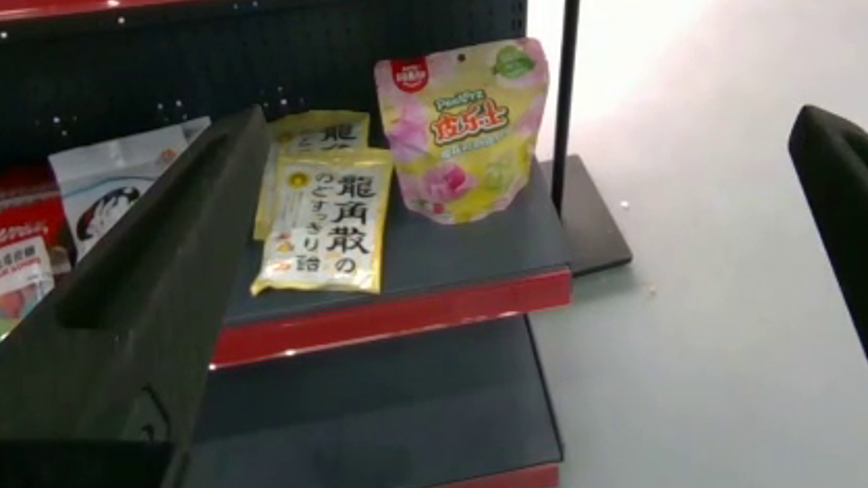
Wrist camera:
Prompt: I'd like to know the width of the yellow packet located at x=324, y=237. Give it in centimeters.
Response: That'd be about 11.9 centimeters.

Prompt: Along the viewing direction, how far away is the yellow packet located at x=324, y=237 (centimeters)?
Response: About 75.2 centimeters from the camera.

